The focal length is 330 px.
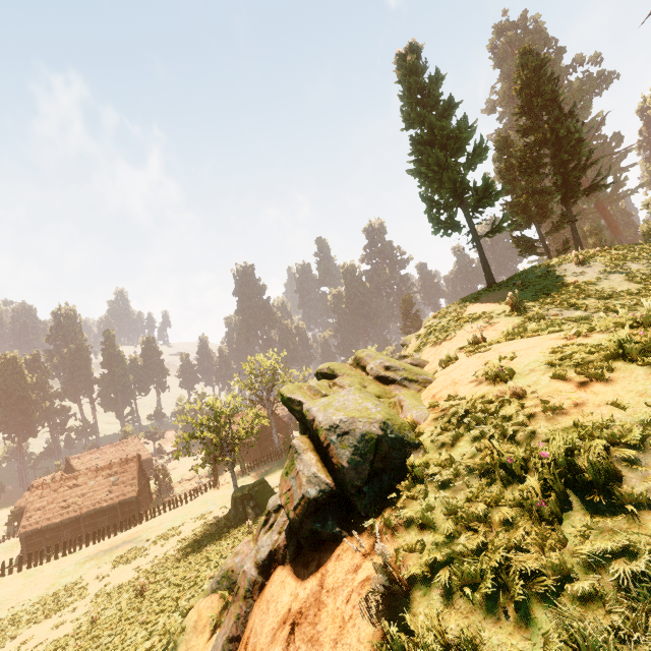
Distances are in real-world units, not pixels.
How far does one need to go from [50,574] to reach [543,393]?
134 feet

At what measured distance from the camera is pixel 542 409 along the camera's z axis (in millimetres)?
4727

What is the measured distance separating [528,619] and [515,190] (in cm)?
3702

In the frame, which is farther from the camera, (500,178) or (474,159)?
(500,178)

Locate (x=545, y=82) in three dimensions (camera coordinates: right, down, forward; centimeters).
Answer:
(1575, -1735, 2328)

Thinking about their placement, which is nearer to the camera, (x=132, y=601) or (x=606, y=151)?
(x=132, y=601)

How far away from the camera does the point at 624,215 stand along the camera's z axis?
224ft

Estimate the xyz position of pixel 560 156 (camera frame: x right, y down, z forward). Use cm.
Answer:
(1569, -1128, 2169)

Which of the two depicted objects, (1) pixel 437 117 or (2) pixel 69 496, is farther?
(2) pixel 69 496

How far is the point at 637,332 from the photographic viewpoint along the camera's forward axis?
561 cm

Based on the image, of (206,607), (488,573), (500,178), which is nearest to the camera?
(488,573)

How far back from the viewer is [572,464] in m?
3.76

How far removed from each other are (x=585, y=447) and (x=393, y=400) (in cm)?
427

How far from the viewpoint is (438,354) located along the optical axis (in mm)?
12867

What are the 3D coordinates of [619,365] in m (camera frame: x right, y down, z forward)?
(4.40, 0.60, 4.87)

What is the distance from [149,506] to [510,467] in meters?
57.8

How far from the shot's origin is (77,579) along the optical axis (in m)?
26.7

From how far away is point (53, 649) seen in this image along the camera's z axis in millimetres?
17047

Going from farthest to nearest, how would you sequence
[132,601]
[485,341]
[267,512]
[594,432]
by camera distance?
1. [132,601]
2. [485,341]
3. [267,512]
4. [594,432]

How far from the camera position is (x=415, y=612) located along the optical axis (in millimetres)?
3467

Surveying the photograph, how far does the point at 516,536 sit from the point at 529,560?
10.5 inches

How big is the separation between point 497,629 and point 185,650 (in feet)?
30.7

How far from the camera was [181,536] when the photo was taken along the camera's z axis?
93.8ft
